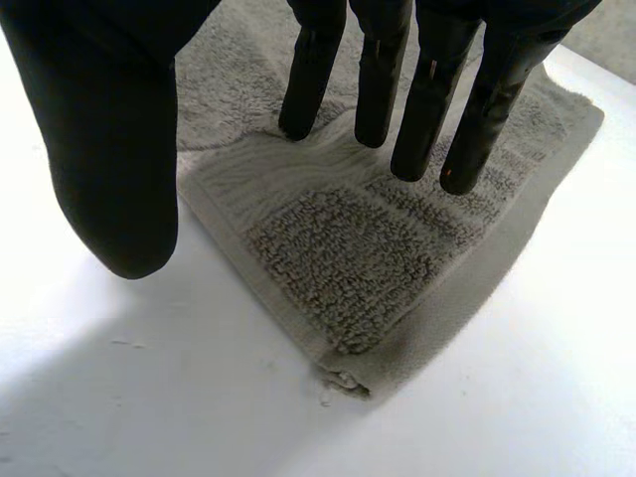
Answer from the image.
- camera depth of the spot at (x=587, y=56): 0.59 m.
